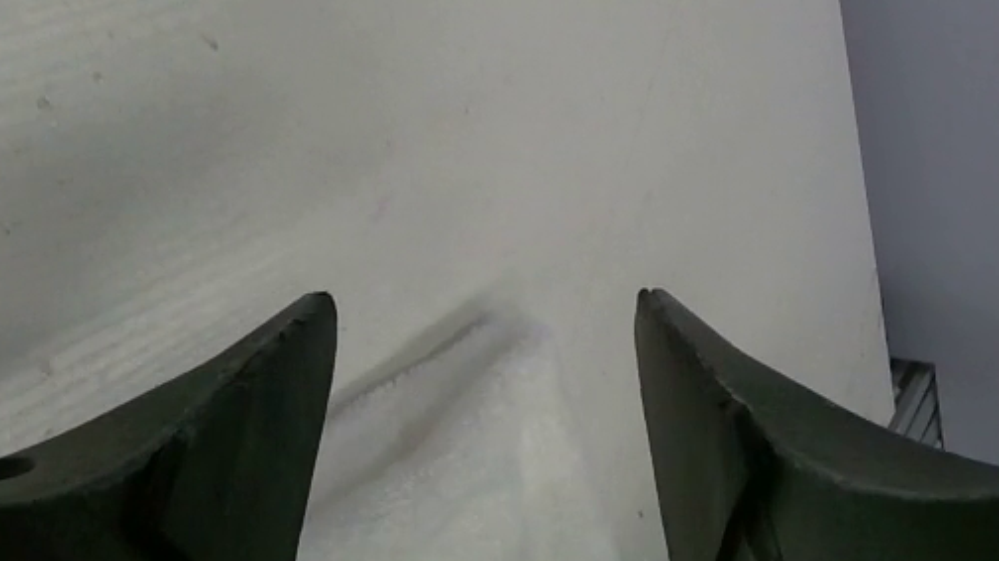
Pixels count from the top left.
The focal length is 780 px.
Input: Left or right of the claw is the white towel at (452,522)? Reply in plain English.
Output: The white towel is positioned to the gripper's left.
